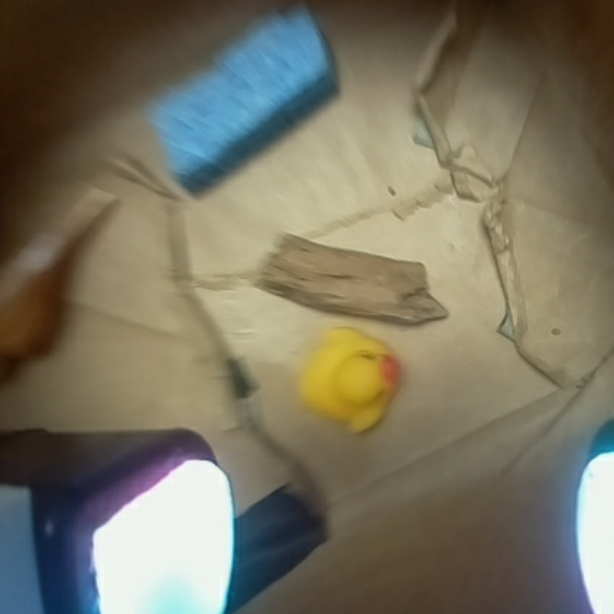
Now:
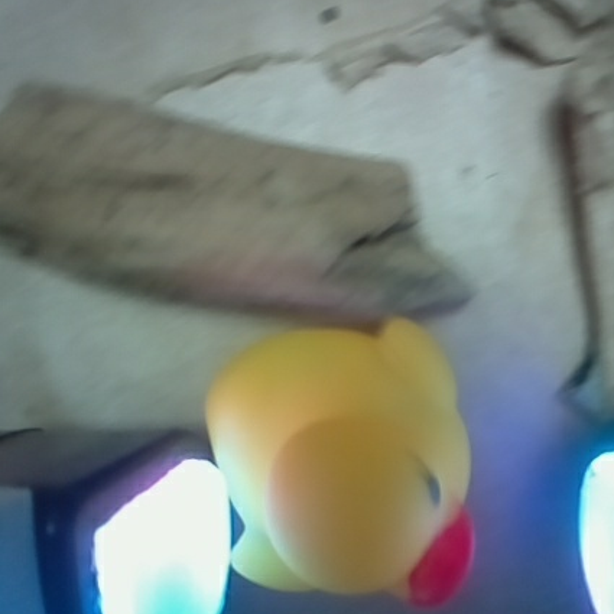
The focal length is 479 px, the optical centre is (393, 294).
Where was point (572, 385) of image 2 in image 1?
[501, 325]
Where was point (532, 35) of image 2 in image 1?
[472, 190]
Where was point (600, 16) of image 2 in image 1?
[499, 178]
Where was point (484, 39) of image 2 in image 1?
[454, 194]
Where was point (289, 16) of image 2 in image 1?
[377, 194]
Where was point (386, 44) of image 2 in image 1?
[416, 201]
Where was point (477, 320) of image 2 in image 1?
[461, 304]
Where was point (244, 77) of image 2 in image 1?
[363, 220]
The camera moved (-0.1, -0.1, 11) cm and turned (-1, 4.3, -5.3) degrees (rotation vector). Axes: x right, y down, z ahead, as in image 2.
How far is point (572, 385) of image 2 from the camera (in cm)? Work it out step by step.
Same point in image 1: (501, 325)
Lens distortion: small
Without the rotation = (501, 325) rotated by (1, -4.3, 5.3) degrees = (461, 324)
Parallax in x = 461 - 572 = -111 px
Pixels from centre = 461 - 393 = 68 px
Depth = (focal length * move right - pixels from centre * move ahead) / parallax = (479 * (-0.1) - 68 * 11) / (-111) = (-47.9 - 748) / (-111) = -795.9 / (-111) = 7.2 cm
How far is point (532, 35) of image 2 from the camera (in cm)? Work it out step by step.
Same point in image 1: (472, 190)
Lens distortion: too large to triangulate
Depth ≈ 7.0 cm
